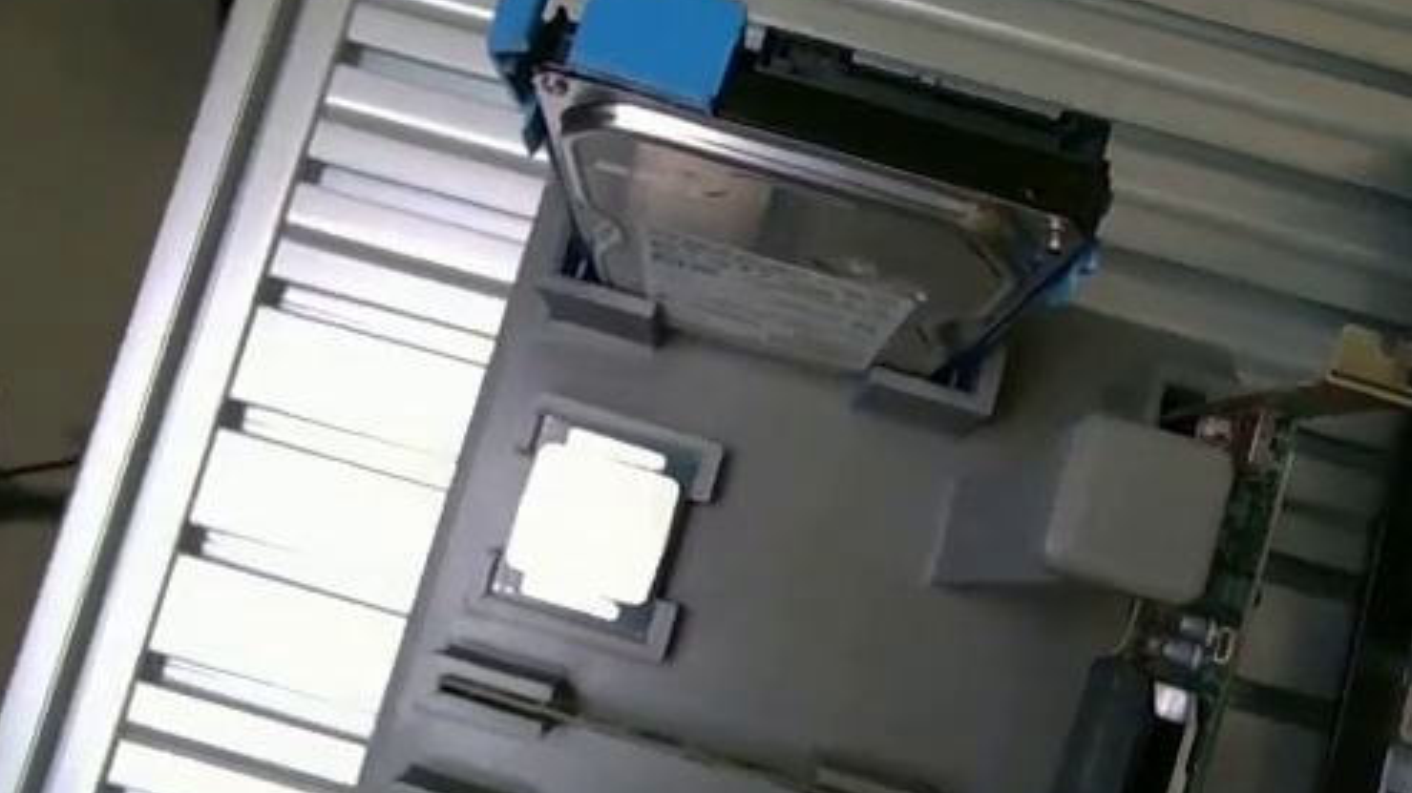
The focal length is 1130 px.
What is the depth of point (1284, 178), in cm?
35.3
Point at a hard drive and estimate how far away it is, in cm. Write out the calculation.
Location: (826, 210)
Endpoints: (521, 103), (1068, 283)
Size in the image = sqrt((1068 - 521)^2 + (283 - 103)^2) = 576 px
Physical size: about 10.8 cm
Distance from the camera = focal length * physical size / size in the image = 1130 * 10.8 / 576 = 21.2 cm
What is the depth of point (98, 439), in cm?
34.2
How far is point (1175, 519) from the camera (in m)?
0.194
